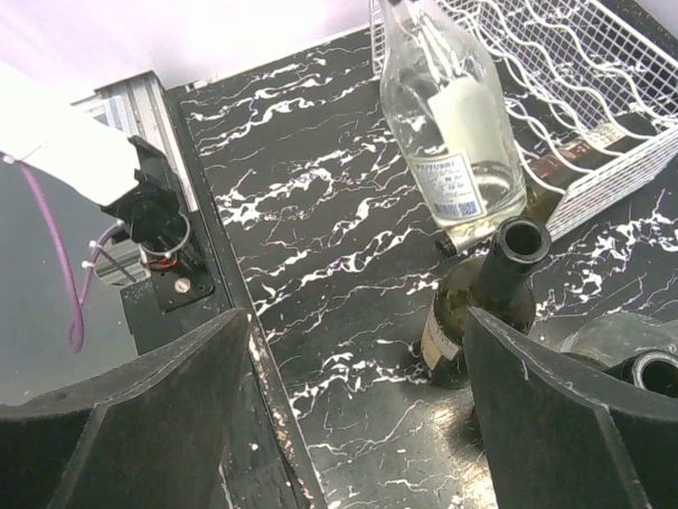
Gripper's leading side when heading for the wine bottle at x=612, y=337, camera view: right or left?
right
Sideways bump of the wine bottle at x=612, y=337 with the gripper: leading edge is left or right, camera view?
right
